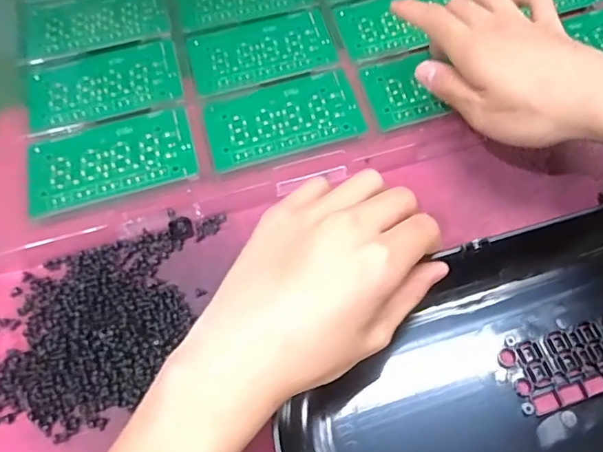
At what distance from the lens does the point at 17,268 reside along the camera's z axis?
0.346 metres

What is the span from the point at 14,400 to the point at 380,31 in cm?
34.1

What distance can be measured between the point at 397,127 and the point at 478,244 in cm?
12.6

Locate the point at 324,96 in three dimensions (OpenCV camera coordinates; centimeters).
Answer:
(1.7, -9.3, 37.3)

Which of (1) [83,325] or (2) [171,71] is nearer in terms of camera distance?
(1) [83,325]

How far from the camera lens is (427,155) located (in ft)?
1.166

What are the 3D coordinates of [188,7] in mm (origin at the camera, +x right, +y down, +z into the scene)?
(-88, -175, 427)

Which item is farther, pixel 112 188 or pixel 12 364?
pixel 112 188

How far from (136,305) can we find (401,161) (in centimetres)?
19.0

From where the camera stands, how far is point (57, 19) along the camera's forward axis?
1.410ft

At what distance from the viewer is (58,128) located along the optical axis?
38.0cm

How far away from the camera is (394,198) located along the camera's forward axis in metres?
0.257

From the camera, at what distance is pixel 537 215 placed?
1.093 ft

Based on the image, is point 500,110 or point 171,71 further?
point 171,71

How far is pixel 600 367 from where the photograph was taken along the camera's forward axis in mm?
281

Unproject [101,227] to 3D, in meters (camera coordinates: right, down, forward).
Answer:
(-0.122, 0.000, 0.347)

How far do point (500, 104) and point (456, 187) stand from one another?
0.075 metres

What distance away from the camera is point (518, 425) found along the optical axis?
0.898 feet

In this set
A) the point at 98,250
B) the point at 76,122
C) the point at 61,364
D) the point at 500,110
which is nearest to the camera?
the point at 500,110

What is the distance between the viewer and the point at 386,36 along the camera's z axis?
0.401 m

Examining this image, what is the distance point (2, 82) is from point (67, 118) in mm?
75

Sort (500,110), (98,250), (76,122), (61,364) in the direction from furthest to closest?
(76,122)
(98,250)
(61,364)
(500,110)

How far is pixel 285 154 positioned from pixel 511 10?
0.573ft
